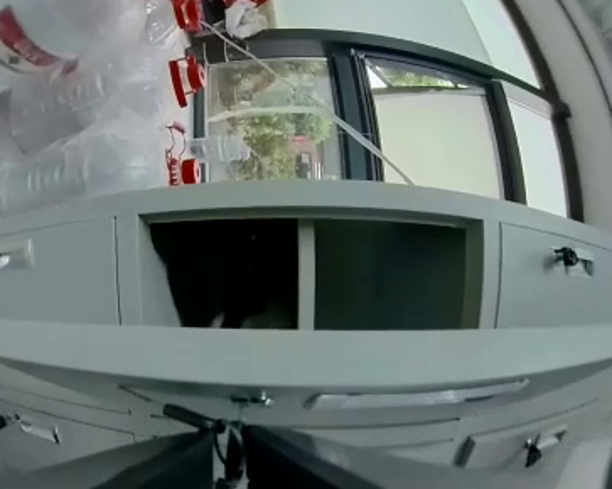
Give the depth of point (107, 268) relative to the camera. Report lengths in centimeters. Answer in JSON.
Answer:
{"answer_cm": 24.3}
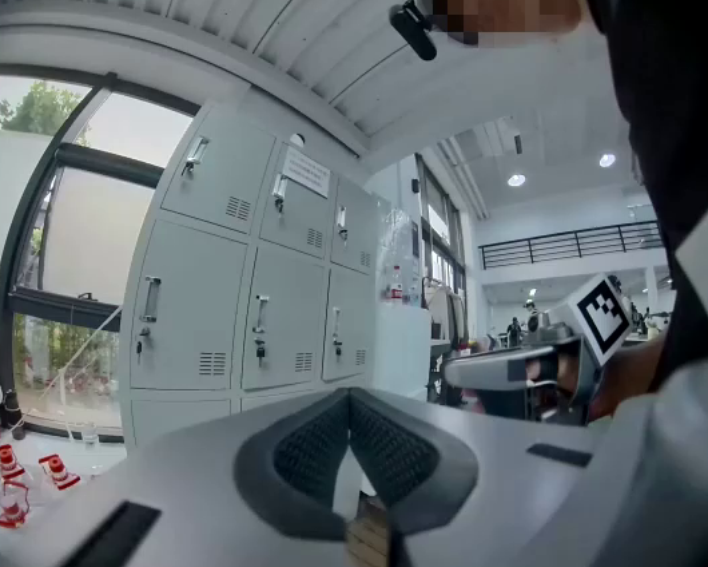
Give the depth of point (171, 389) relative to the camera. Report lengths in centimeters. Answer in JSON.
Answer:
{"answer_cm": 35.0}
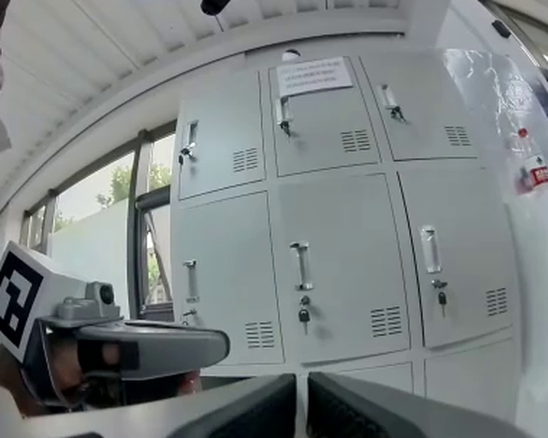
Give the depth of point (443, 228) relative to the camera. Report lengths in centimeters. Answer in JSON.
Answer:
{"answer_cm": 41.8}
